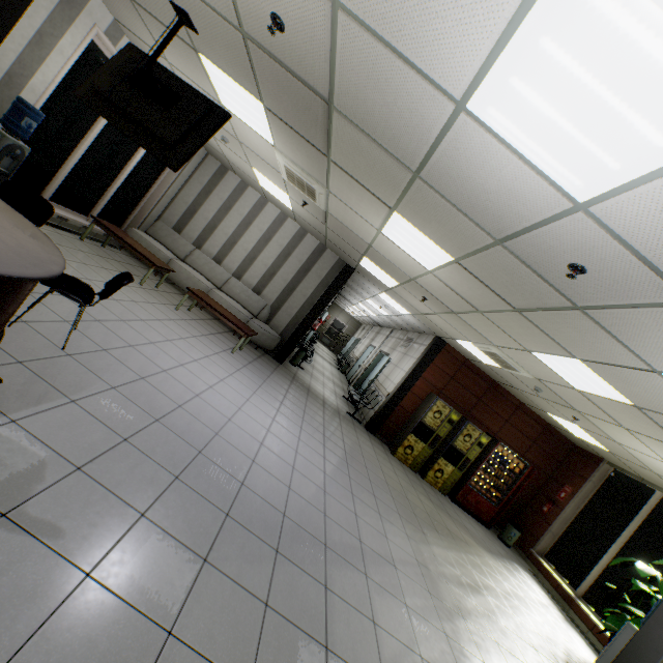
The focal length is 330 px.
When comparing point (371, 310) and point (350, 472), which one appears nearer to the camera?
point (350, 472)

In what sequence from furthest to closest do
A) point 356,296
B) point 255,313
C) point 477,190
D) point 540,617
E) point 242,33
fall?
point 356,296
point 255,313
point 540,617
point 242,33
point 477,190

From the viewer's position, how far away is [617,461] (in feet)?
25.1

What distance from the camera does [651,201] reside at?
5.84ft

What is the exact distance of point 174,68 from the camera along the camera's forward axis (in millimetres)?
4980

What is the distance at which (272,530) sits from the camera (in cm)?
286

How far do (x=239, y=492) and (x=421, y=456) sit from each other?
21.7 ft

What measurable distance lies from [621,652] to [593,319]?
158 inches

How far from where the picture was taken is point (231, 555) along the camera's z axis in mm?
2330

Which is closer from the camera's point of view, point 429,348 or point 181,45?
point 181,45

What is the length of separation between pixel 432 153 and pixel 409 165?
0.35m

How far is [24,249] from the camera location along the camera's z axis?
2395mm

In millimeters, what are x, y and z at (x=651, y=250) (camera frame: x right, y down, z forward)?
(1975, -503, 2049)

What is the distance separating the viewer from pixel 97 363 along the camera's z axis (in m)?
3.26

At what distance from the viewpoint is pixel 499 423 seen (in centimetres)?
935

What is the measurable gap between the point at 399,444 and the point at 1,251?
27.1 ft

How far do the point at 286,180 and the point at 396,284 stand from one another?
3111mm

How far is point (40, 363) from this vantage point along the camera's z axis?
2.72m

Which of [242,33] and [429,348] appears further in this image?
[429,348]

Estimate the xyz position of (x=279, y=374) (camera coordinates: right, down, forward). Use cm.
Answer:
(-125, 103, 794)

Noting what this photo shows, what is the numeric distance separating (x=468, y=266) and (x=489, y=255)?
57cm

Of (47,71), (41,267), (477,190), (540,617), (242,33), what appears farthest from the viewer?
(540,617)

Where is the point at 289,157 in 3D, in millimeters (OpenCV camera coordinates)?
(-627, -2595, 4957)
